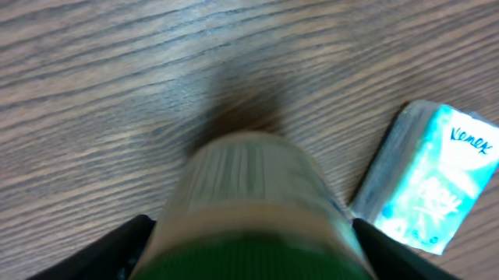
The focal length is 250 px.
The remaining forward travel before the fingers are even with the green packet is three centimetres.
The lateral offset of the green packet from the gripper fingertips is nine centimetres to the right.
